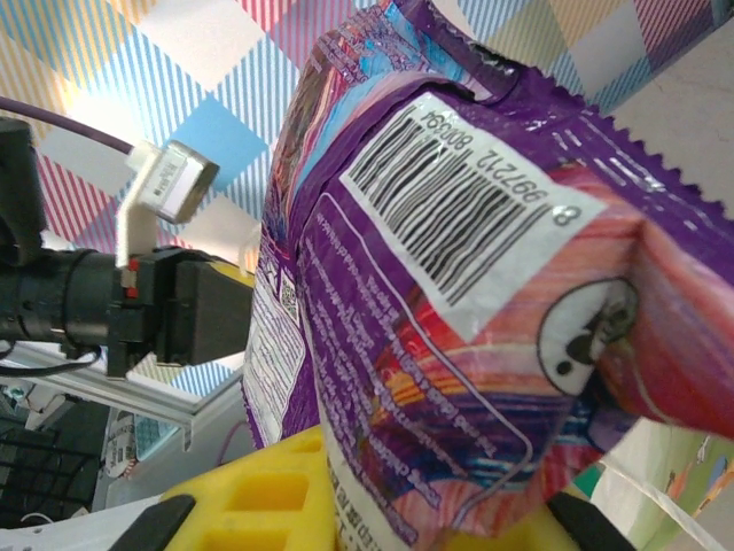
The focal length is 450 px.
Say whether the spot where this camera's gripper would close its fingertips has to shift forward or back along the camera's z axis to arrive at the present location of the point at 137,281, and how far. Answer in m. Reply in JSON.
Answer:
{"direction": "forward", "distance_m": 0.143}

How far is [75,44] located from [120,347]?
356mm

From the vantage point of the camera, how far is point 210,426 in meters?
0.767

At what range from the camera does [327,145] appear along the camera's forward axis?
0.074 m

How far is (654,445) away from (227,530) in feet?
0.662

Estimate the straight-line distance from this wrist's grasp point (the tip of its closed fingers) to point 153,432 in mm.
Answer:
891

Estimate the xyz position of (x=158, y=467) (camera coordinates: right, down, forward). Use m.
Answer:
(-0.361, 0.339, 0.796)

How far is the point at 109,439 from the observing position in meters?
0.895

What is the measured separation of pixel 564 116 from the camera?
2.32 inches

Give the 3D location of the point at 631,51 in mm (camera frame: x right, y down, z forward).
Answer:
(353, -295, 583)

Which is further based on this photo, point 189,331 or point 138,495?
point 138,495

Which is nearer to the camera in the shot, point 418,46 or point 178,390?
point 418,46

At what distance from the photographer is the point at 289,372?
0.110m

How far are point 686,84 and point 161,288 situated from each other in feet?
1.968

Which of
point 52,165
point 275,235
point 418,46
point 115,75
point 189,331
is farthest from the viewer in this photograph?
point 52,165

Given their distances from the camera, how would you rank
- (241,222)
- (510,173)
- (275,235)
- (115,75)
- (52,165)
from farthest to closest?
(241,222)
(52,165)
(115,75)
(275,235)
(510,173)

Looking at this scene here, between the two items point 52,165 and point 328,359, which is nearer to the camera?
point 328,359

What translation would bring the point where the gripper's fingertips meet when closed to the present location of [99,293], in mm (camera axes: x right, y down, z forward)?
(-149, -26, 159)

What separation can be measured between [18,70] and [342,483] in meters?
0.542

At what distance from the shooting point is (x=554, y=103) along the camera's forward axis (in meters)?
0.062

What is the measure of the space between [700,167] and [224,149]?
516mm

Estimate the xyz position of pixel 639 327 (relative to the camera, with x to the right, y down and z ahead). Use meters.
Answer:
(0.028, 0.005, 0.045)

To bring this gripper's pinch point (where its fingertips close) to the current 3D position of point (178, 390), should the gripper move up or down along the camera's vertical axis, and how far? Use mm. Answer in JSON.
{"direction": "down", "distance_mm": 165}

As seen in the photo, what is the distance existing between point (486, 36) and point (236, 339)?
46.4 centimetres

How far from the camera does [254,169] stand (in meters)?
0.555

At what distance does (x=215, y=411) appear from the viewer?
0.778 m

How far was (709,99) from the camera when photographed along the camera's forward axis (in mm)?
489
